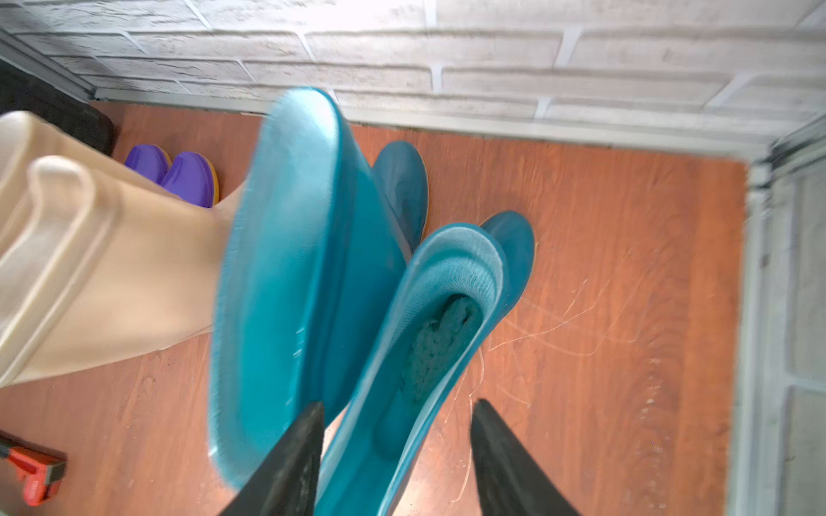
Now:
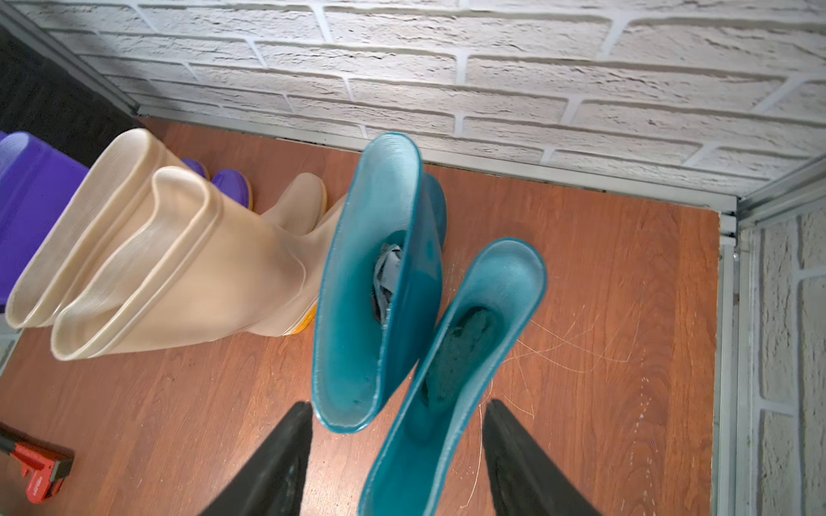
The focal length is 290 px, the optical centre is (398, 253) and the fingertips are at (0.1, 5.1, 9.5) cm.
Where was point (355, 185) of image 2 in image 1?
[256, 164]
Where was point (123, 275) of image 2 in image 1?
[19, 292]
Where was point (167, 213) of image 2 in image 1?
[60, 214]
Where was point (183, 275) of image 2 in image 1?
[84, 287]
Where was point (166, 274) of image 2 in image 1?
[57, 289]
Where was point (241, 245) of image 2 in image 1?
[165, 244]
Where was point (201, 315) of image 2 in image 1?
[133, 326]
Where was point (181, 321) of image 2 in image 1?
[106, 335]
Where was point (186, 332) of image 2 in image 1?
[120, 345]
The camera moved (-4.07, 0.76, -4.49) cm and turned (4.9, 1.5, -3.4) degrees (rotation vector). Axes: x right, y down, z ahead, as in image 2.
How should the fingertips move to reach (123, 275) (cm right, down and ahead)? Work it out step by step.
Match in image 1: (19, 292)
Lens distortion: small
With the camera's turn undone = (19, 292) rotated by (-4.9, -1.5, 3.4) degrees = (-10, 295)
Parallax in x = -10 - 123 = -133 px
Pixels from centre = -10 - 398 = -408 px
Depth = (focal length * move right - pixels from centre * move ahead) / parallax = (290 * (-4.07) - (-408) * (-4.49)) / (-133) = (-1180.3 - 1831.92) / (-133) = -3012.22 / (-133) = 22.6 cm
Right of the camera = (x - centre x) * depth / focal length = (123 - 398) * 22.6 / 290 = -21.4 cm
Down from the camera = (y - centre y) * depth / focal length = (275 - 253) * 22.6 / 290 = 1.7 cm
Offset = (right, down, depth) - fingertips = (-21.4, 1.7, 22.6) - (0.1, 5.1, 9.5) = (-21.5, -3.4, 13.1) cm
Between the fingers? no
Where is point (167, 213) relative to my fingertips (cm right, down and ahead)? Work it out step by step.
Match in image 1: (60, 214)
Lens distortion: small
With the camera's turn undone = (60, 214) rotated by (-4.9, -1.5, 3.4) degrees = (48, 218)
Parallax in x = 48 - 167 = -119 px
Pixels from centre = 48 - 398 = -350 px
Depth = (focal length * move right - pixels from centre * move ahead) / parallax = (290 * (-4.07) - (-350) * (-4.49)) / (-119) = (-1180.3 - 1571.5) / (-119) = -2751.8 / (-119) = 23.1 cm
Right of the camera: about -18.4 cm
Down from the camera: about -3.0 cm
Offset = (right, down, depth) - fingertips = (-18.4, -3.0, 23.1) - (0.1, 5.1, 9.5) = (-18.5, -8.1, 13.6) cm
Between the fingers? no
